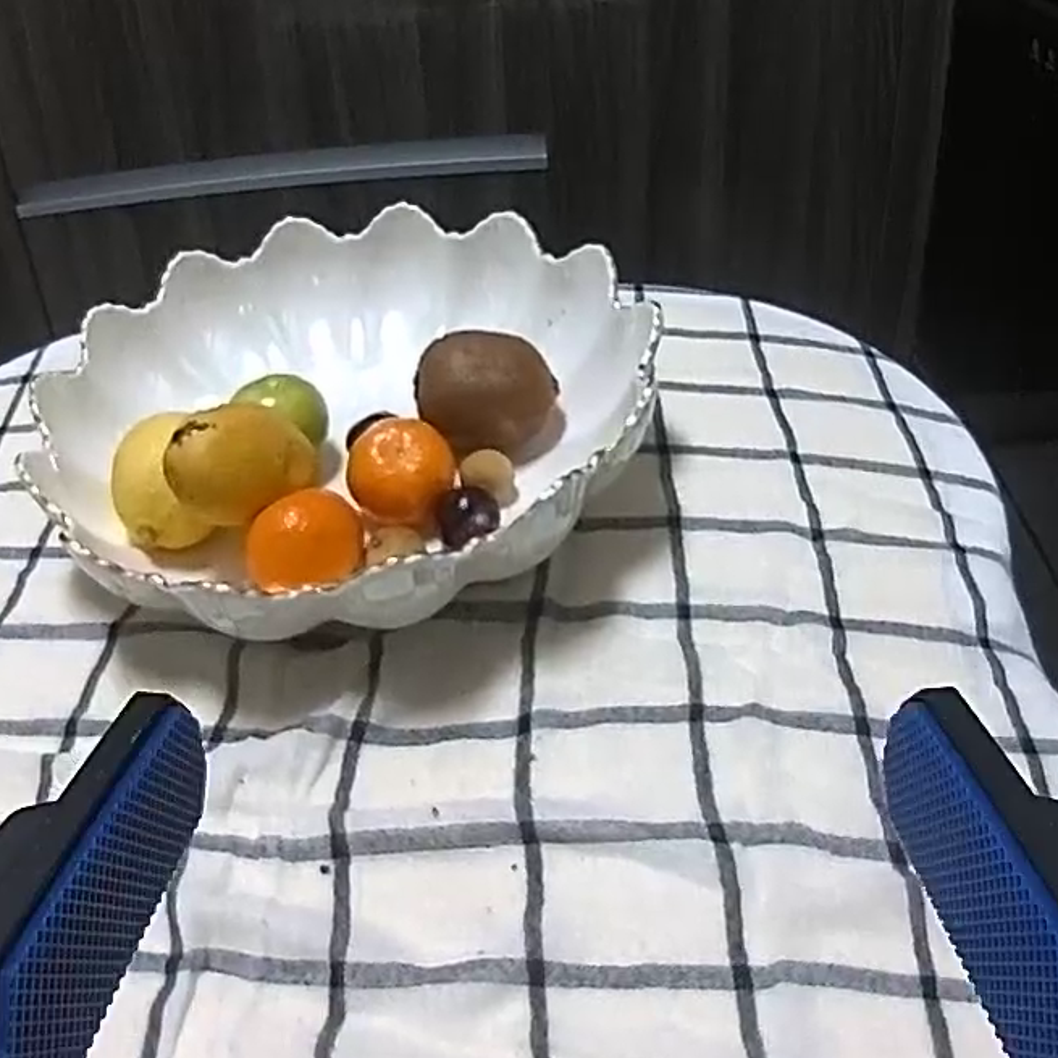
Between the checked cloth and the white scalloped bowl, the one that comes first in depth is the checked cloth.
The kiwi at <487, 390> is approximately 6.4cm in width.
